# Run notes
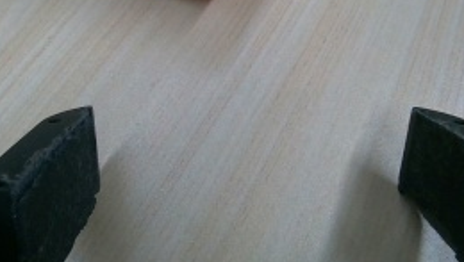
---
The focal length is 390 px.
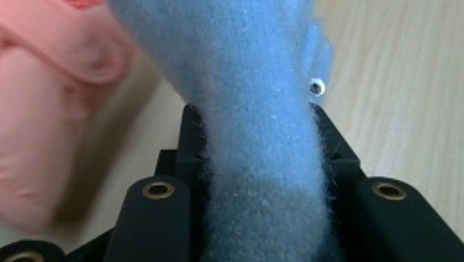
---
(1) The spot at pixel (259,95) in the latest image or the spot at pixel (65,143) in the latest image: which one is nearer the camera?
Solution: the spot at pixel (259,95) in the latest image
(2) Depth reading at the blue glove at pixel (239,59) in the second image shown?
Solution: about 8.5 cm
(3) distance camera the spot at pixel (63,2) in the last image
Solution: about 13.0 cm
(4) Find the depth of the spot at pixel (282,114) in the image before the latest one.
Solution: about 11.5 cm
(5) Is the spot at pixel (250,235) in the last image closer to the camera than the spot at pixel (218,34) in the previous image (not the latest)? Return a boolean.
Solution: true
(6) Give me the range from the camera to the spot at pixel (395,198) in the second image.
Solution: about 7.4 cm
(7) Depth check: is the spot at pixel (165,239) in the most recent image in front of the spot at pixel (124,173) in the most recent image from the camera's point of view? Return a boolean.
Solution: true
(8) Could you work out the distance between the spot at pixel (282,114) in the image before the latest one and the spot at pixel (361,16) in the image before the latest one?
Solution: about 4.7 cm
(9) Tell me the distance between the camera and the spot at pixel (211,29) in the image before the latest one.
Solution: about 12.6 cm
